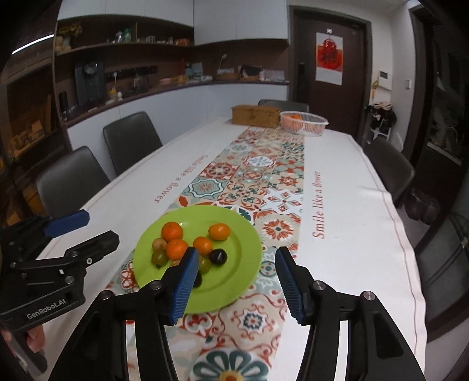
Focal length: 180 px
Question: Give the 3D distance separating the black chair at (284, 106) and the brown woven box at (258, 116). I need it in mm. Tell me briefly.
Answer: Best guess: 347 mm.

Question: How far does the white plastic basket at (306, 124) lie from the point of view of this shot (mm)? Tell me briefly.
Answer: Roughly 757 mm from the viewpoint.

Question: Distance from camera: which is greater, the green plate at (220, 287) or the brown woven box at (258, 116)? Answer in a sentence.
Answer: The brown woven box sits farther back.

